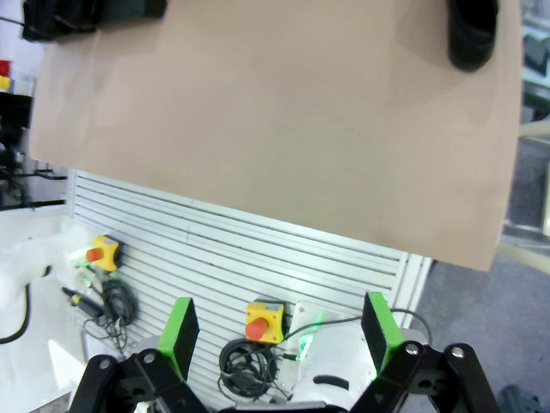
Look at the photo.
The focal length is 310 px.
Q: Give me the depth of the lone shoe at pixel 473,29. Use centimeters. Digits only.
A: 28
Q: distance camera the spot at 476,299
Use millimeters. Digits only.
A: 1166
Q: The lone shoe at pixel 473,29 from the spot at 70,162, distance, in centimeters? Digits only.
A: 86
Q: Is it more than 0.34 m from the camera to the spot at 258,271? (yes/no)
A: yes
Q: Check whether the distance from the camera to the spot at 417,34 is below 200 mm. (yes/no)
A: no
